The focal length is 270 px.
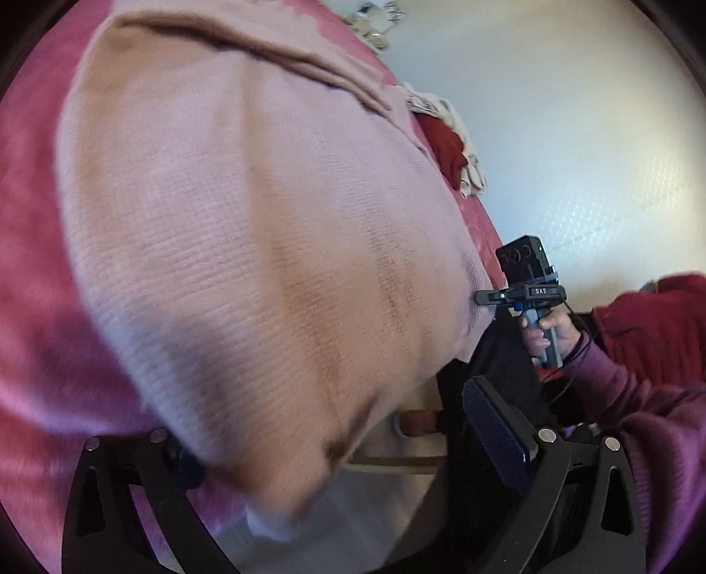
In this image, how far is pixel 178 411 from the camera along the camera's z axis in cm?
7.1

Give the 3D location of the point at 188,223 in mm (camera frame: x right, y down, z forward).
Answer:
(-65, -30, 91)

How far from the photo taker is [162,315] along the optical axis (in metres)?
0.074

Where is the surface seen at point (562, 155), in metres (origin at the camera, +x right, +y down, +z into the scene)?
(1.157, -0.789, 0.987)

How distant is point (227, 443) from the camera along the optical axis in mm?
79

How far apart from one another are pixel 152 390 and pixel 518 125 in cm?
175.0

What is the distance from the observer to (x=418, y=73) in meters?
1.290

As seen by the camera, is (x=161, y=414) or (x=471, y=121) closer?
(x=161, y=414)

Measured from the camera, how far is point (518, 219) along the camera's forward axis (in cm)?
129.0

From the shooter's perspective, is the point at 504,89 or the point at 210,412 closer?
the point at 210,412

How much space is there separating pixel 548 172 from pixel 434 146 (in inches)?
43.30

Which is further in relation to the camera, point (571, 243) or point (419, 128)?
point (571, 243)

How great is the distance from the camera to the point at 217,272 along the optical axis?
0.311 ft

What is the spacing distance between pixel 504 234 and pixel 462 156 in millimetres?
1020

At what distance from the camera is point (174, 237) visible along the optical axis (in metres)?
0.085

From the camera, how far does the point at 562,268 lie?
118.8 centimetres

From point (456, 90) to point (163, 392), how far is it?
6.126ft
